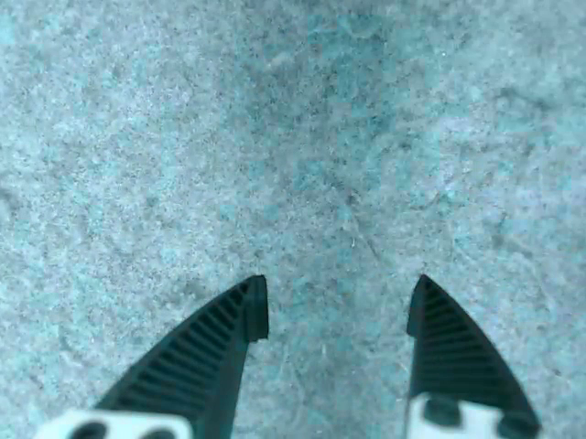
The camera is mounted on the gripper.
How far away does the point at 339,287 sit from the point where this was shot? 20.0 centimeters
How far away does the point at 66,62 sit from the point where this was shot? 17.2 centimeters
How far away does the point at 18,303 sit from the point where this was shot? 19.9 centimeters
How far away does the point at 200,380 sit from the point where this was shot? 8.9 centimeters
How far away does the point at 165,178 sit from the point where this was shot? 18.5 centimeters
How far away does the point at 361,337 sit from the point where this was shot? 20.7 centimeters
